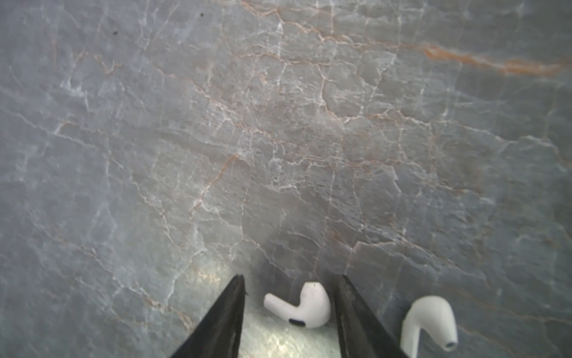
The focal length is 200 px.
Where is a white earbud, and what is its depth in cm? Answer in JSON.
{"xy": [310, 315], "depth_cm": 9.4}
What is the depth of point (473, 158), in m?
0.090
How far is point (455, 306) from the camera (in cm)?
8.8
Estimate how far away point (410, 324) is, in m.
0.089
